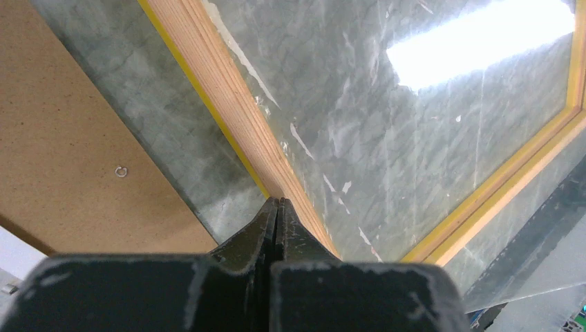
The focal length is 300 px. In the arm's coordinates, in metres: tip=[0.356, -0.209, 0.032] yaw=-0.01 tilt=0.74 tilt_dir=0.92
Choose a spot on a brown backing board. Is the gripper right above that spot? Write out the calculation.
Brown backing board: pixel (74, 209)
Going straight down, the gripper lands at: (268, 193)
Gap right in the picture ≈ -0.087 m
Gap up in the picture ≈ 0.008 m (measured parallel to the ground, though from here the point appears below the landing spot)
Picture right, in the arm's axes = (cos(yaw), sin(yaw)) = (cos(-0.01), sin(-0.01)) = (1.000, -0.010)
Picture up, in the arm's axes = (-sin(yaw), cos(yaw)) = (0.010, 1.000)
Move = gap right * picture right + gap up * picture up = -0.087 * (1.000, -0.010) + 0.008 * (0.010, 1.000) = (-0.087, 0.009) m
Goal = tip + move = (0.356, -0.209) + (-0.087, 0.009) = (0.269, -0.200) m
Length of the move = sqrt((-0.087)^2 + 0.009^2) = 0.087 m
Lined up (within 0.02 m)? 0.087 >= 0.02, so no
